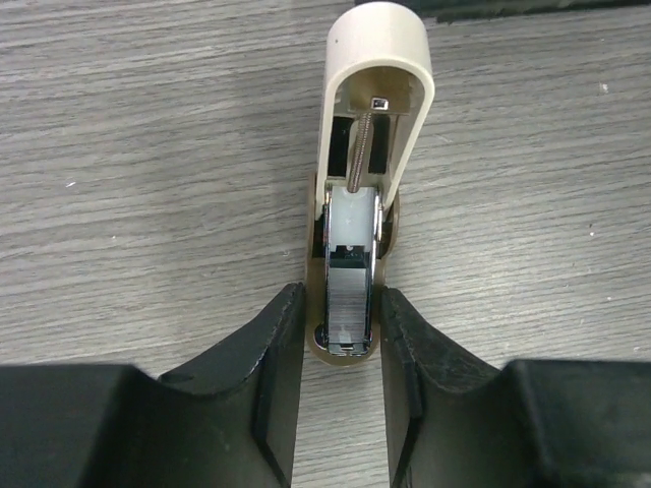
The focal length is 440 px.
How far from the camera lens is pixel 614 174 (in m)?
0.15

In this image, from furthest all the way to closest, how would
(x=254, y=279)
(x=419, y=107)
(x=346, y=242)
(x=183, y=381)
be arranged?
(x=254, y=279), (x=346, y=242), (x=419, y=107), (x=183, y=381)

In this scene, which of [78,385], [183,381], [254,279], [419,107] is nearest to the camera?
[78,385]

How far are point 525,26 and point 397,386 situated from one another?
135 mm

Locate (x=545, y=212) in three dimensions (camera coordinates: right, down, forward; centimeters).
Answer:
(8.0, -1.1, 15.5)

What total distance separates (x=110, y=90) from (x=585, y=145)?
165mm

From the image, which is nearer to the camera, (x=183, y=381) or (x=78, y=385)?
(x=78, y=385)

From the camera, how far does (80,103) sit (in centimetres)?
14.7

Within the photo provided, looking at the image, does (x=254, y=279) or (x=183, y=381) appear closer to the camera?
(x=183, y=381)

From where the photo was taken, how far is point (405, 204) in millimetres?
154

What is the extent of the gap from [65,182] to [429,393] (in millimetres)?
140

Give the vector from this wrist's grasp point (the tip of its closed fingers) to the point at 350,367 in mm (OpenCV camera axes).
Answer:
(4, 26, 9)

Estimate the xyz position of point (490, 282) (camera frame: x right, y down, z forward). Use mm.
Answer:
(60, 14, 157)

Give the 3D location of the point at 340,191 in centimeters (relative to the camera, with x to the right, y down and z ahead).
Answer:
(0.5, -1.5, 12.7)

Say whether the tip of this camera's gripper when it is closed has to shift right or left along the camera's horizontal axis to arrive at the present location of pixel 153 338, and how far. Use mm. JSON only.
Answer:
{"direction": "left", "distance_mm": 65}

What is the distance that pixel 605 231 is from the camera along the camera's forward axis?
6.16 inches

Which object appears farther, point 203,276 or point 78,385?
point 203,276

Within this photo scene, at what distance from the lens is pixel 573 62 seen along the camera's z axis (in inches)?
5.93

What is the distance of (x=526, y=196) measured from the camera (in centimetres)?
15.5

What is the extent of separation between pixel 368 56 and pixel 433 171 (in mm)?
72

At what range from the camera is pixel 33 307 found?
0.15m

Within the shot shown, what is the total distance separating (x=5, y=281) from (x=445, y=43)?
0.17m

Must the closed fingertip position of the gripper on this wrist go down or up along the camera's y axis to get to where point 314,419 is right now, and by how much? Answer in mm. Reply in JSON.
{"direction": "down", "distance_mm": 45}

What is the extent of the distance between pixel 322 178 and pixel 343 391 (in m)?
0.08

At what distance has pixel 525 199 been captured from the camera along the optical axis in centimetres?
15.5

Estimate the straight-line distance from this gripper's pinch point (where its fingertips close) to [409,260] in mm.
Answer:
28

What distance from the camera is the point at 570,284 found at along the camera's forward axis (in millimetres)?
158
